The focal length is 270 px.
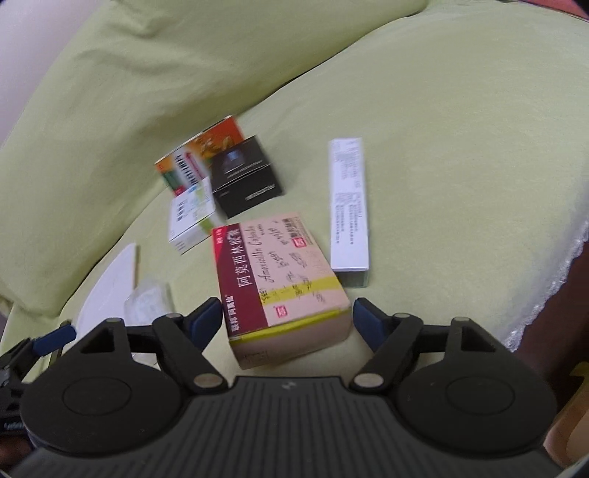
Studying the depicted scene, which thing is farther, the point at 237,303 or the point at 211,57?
the point at 211,57

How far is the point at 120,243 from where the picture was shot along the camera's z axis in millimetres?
531

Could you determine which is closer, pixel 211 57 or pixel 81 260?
pixel 211 57

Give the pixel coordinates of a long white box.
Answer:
(349, 206)

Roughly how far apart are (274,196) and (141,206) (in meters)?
0.39

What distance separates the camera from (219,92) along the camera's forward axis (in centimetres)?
52.2

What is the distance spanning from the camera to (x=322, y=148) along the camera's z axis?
0.32 meters

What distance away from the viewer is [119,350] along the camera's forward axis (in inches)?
2.48

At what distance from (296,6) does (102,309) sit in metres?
0.71

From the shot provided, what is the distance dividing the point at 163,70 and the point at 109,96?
130 millimetres

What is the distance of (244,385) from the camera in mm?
53

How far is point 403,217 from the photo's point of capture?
0.20 metres

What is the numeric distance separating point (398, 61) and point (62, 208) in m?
0.75

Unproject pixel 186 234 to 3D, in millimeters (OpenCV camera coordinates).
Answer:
(-120, -1, 310)

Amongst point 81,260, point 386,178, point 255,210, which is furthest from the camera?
point 81,260

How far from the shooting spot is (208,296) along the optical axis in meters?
0.26

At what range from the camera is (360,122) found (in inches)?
12.25

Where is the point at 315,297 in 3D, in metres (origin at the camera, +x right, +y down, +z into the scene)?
(0.013, 0.030, 0.128)
